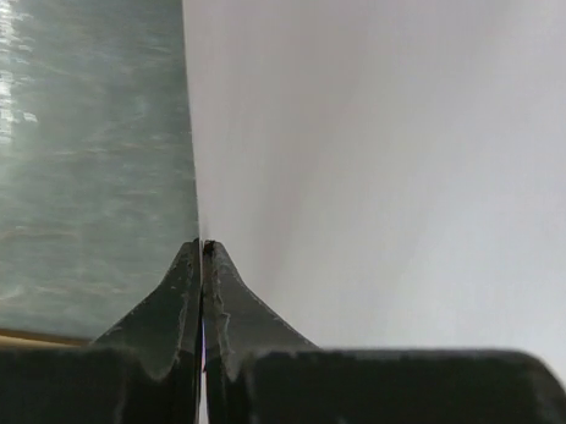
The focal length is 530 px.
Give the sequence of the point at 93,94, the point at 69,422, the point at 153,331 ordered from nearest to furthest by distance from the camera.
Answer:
the point at 69,422 < the point at 153,331 < the point at 93,94

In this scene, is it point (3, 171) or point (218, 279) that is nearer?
point (218, 279)

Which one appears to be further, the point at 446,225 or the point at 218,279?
the point at 446,225

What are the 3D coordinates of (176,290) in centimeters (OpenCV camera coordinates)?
(-2.1, 1.5, 10.2)

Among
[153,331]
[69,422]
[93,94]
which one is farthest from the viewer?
[93,94]

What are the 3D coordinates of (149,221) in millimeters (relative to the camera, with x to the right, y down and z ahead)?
(-75, 5, 288)

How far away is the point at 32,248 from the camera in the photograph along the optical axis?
0.937 ft

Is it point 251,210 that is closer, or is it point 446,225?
point 251,210

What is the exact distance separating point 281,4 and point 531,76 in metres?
0.128

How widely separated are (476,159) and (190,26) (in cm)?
16.2

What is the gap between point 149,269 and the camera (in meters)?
0.302

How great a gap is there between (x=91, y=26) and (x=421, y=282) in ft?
0.729

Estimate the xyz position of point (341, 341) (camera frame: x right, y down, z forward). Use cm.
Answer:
(3.2, 7.3, 30.9)

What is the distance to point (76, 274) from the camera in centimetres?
29.7

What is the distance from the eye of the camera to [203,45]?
24.9 cm

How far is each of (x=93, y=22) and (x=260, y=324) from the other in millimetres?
204

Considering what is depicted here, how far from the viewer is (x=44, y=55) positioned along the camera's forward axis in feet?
0.789

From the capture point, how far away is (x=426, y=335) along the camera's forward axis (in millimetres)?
321

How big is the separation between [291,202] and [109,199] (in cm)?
9.9

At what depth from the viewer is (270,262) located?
0.948 feet

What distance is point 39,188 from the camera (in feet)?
0.887

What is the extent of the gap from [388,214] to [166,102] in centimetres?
13.1

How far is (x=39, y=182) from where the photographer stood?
10.59 inches
